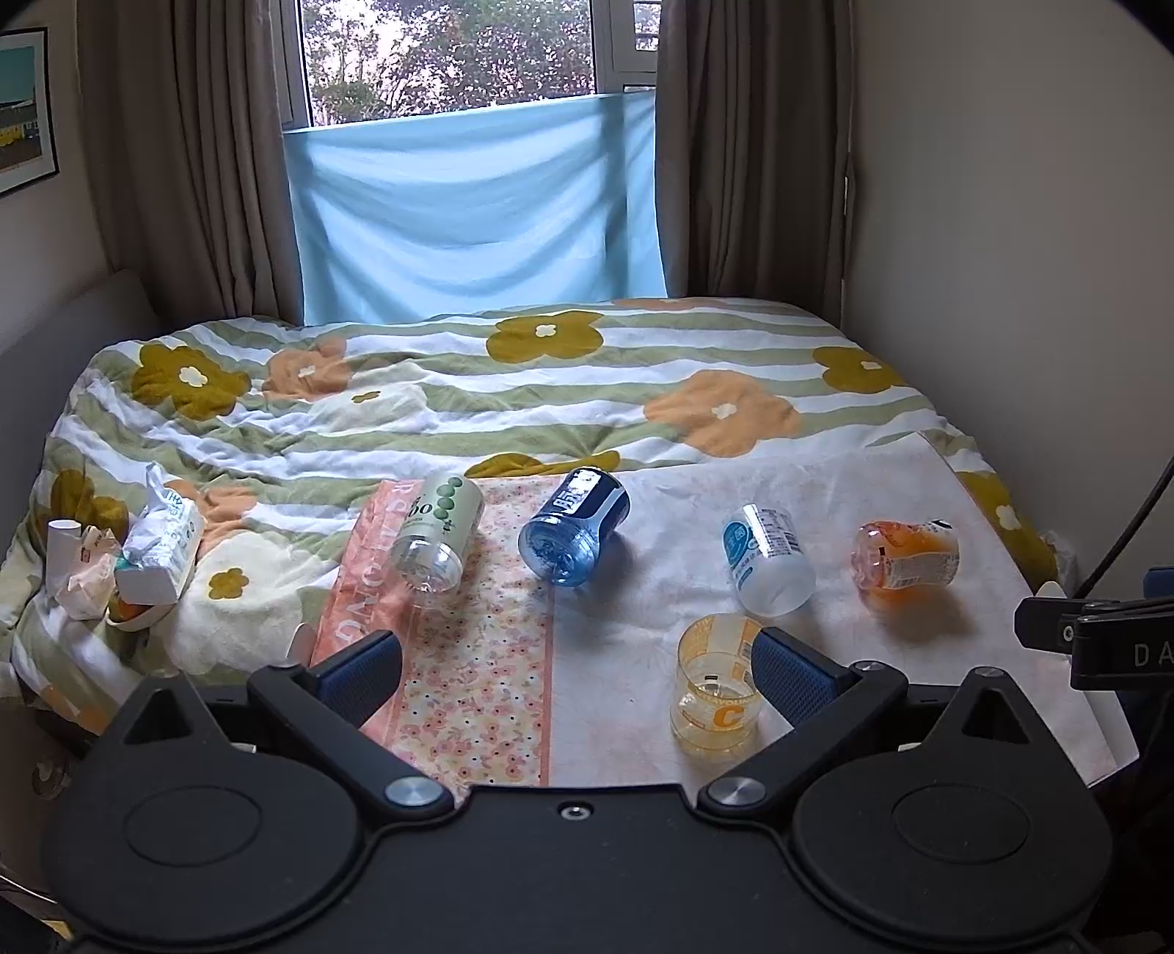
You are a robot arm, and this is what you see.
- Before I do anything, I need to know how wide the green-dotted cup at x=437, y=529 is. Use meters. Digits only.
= 0.055
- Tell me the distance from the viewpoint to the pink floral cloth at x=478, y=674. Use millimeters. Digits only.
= 382
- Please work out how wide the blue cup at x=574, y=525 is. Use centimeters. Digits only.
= 5.6
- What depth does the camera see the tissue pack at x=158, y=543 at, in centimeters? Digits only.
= 60.8
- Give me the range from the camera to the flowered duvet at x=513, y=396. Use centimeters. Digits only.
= 103.8
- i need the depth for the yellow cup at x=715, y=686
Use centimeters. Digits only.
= 29.8
